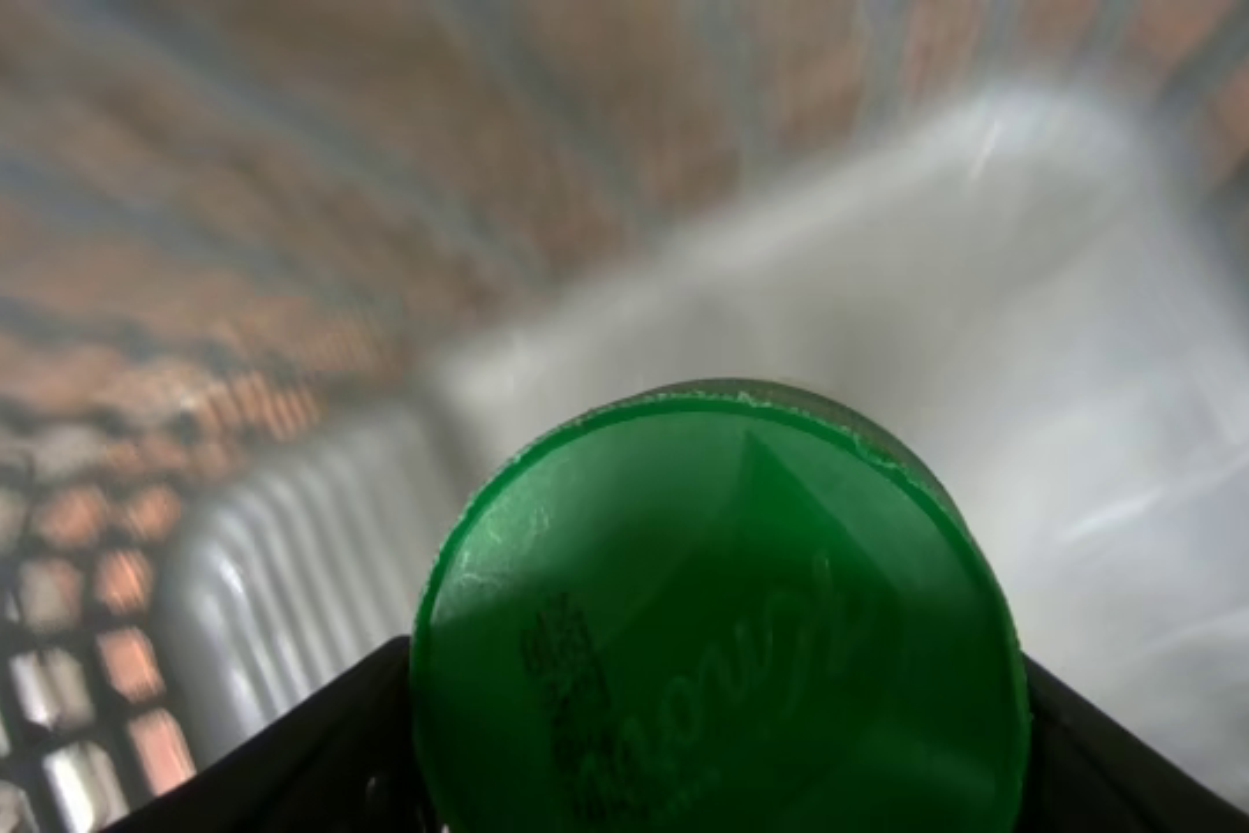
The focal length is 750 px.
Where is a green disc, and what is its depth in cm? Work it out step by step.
Location: (715, 658)
Opposite edges: (422, 607), (1004, 607)
Apparent size = 1004 - 422 = 582 px
Physical size ≈ 6.2 cm
Distance = focal length · physical size / apparent size = 750 · 6.2 / 582 = 8.0 cm
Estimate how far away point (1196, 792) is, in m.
0.061
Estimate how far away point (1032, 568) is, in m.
0.215
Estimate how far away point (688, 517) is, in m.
0.080
